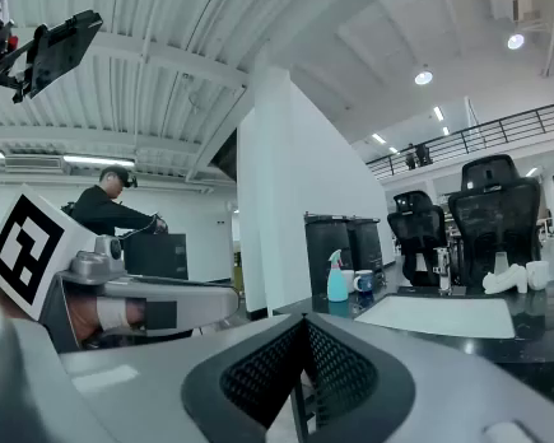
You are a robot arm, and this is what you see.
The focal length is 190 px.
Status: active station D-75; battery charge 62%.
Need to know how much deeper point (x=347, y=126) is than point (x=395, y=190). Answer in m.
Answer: 1.02 meters
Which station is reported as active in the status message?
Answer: The active station is D-75.
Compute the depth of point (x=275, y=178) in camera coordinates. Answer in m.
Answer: 1.24 meters
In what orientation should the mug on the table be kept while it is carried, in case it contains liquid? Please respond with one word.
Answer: Upright
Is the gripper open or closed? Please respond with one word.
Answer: Open
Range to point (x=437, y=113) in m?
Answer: 4.48 meters
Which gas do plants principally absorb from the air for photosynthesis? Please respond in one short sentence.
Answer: Plants principally absorb carbon dioxide for photosynthesis.
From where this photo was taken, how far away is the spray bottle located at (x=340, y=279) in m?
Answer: 0.72 meters
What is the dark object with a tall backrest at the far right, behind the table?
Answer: It is a black office chair.
